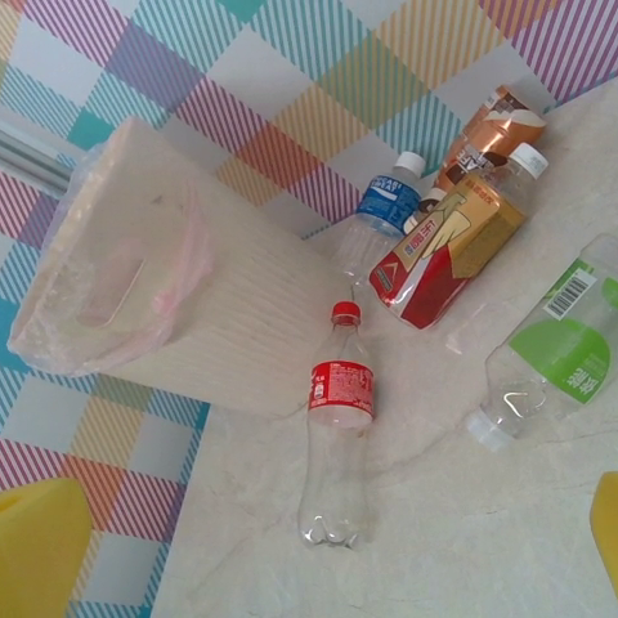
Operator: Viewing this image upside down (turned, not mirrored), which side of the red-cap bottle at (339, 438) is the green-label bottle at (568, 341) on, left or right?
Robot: Left
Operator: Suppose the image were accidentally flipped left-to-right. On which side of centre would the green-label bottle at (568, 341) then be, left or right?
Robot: Left
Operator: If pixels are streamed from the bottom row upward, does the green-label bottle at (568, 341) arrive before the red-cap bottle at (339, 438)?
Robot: No
